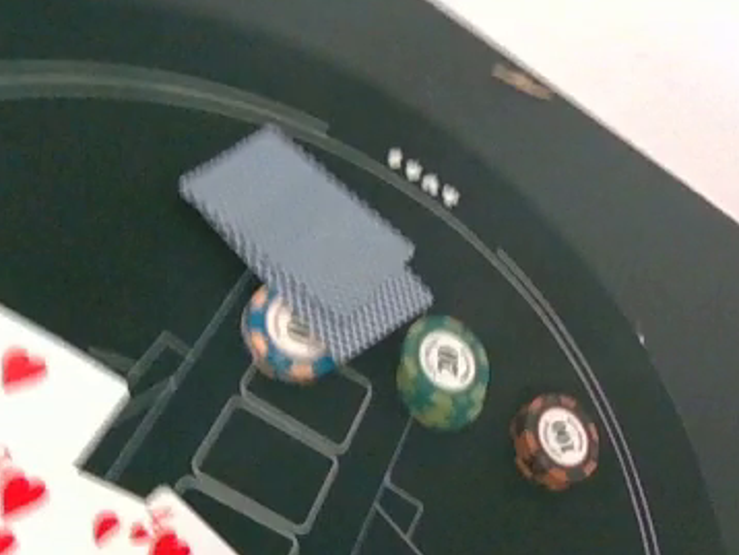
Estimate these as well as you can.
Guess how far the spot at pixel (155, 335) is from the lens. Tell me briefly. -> The spot at pixel (155, 335) sits about 302 mm away.
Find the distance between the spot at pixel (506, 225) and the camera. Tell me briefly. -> Approximately 411 mm.
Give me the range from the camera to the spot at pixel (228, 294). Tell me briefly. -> Roughly 323 mm.
